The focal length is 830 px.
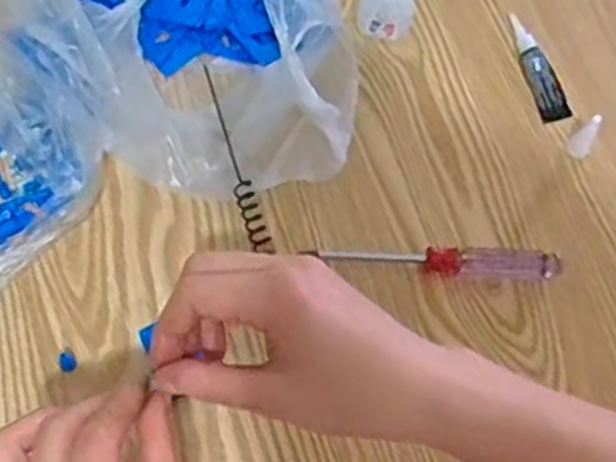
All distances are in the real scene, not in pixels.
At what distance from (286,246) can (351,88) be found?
11.6 centimetres

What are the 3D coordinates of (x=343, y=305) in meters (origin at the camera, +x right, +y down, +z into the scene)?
(0.014, 0.030, 0.333)

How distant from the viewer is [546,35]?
0.587 metres

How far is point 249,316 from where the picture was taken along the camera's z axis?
0.327 meters

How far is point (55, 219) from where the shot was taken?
0.499m

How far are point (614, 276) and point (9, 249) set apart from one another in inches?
14.32

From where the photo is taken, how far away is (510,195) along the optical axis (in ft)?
1.748

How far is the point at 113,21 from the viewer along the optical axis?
20.76 inches

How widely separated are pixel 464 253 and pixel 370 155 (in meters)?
0.090

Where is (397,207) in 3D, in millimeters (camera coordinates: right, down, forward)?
(55, -14, 526)

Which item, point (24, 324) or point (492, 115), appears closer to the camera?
point (24, 324)

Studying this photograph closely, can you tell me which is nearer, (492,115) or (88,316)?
(88,316)

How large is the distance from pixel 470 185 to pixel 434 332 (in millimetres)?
102

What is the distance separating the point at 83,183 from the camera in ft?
1.602

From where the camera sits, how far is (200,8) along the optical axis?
22.40 inches

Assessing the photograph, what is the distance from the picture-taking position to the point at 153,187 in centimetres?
51.7

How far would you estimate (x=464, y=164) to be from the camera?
542 mm

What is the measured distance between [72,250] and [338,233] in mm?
161

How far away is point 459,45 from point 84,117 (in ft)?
0.830

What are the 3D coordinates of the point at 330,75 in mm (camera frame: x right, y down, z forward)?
(14, -98, 546)
